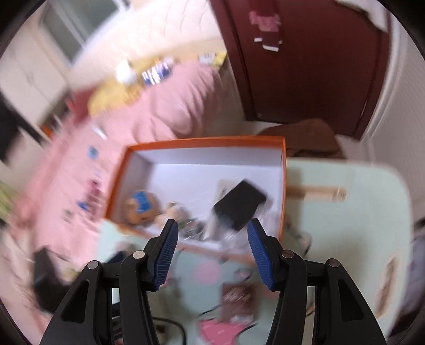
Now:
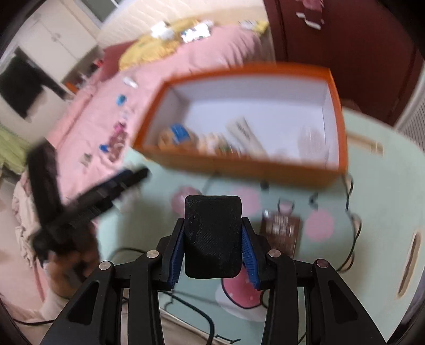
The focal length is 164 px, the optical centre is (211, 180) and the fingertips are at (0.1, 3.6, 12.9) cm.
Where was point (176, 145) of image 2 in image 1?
[140, 215]
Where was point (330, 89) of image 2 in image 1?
[282, 154]
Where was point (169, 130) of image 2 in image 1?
[134, 198]
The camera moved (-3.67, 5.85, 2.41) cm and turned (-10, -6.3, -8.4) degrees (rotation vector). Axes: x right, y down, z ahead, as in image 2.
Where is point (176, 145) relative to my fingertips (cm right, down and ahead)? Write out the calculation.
In image 1: (140, 215)
Lens distortion: too large to triangulate
Depth by eye ≈ 20.6 cm
Right of the camera ≈ -4.6 cm
Down from the camera ≈ -4.6 cm
Offset = (right, down, depth) - fingertips = (-4.6, -4.6, 20.6) - (0.1, 3.6, 12.9) = (-4.7, -8.2, 7.7) cm
Would closing now pinch that exact spot? no
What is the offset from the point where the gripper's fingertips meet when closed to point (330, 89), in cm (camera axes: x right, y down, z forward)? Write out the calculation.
In image 1: (282, 154)
Lens distortion: too large to triangulate
Depth by eye ≈ 13.1 cm
Right of the camera ≈ 13.8 cm
Down from the camera ≈ -10.6 cm
Offset = (right, down, depth) - fingertips = (13.8, -10.6, 13.1) - (0.1, 3.6, 12.9) = (13.7, -14.2, 0.2) cm
Would closing now pinch that exact spot? no
